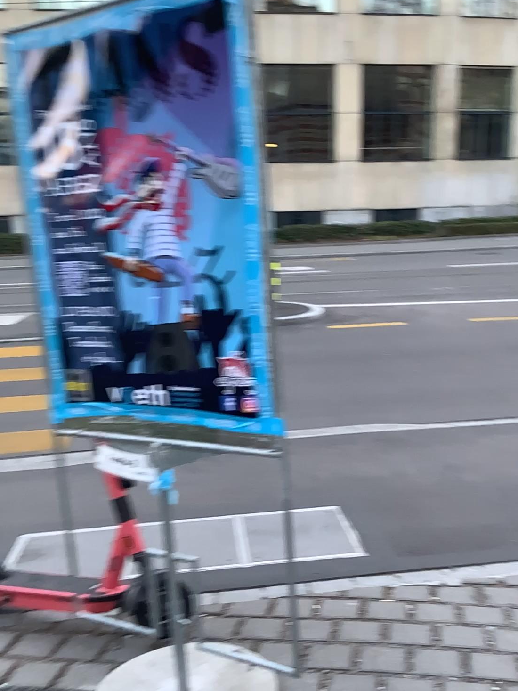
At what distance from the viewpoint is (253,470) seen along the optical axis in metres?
4.61

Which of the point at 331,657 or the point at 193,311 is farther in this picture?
the point at 331,657

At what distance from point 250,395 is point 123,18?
3.65 ft

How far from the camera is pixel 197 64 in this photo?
2.03 m

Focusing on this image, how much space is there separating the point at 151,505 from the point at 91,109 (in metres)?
2.73

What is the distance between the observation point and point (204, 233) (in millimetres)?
2098

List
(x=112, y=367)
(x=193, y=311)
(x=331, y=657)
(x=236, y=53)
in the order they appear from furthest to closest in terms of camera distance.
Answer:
1. (x=331, y=657)
2. (x=112, y=367)
3. (x=193, y=311)
4. (x=236, y=53)

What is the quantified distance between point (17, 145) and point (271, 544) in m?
2.35

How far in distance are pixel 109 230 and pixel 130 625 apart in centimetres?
166

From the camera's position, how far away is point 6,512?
416cm

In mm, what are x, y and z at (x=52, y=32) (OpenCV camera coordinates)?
(-612, -928, 2286)

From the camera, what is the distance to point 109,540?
13.1 feet

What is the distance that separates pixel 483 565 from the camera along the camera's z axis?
348 cm

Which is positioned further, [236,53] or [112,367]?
[112,367]

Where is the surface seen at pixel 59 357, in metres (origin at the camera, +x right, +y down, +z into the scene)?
(-0.66, 0.04, 2.49)

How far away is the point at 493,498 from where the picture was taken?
14.0 feet

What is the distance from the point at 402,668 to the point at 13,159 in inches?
86.9

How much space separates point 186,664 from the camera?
8.74 ft

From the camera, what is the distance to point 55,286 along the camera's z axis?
8.03 feet

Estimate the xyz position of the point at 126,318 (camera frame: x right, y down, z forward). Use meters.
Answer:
(-0.40, -0.08, 2.32)

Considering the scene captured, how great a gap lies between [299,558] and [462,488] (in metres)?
1.34

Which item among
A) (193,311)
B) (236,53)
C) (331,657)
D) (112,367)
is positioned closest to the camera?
(236,53)
